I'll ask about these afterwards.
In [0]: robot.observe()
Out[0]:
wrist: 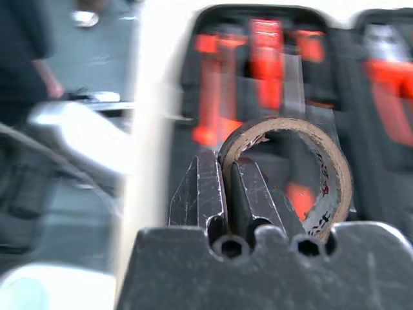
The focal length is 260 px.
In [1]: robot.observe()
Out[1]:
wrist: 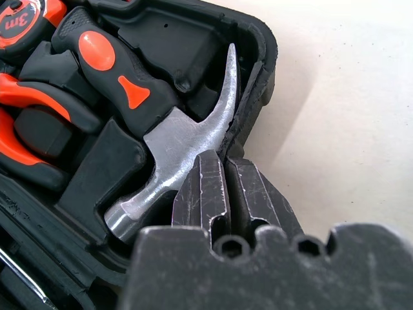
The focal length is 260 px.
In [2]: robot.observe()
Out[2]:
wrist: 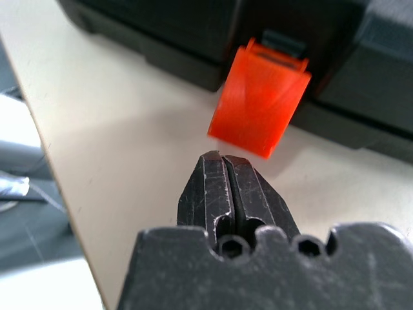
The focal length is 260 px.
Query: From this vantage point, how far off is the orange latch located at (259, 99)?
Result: 9.0 cm
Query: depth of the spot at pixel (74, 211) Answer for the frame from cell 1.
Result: 12.3 cm
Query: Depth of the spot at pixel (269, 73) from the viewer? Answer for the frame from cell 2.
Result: 8.7 cm
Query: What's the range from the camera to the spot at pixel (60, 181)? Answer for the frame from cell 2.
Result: 11.1 cm
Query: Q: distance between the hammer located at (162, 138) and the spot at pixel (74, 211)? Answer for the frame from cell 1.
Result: 5.6 cm
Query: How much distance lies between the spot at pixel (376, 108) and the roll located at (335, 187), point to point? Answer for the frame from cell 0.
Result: 16.3 cm
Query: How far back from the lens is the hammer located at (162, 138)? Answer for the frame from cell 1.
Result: 12.0 cm
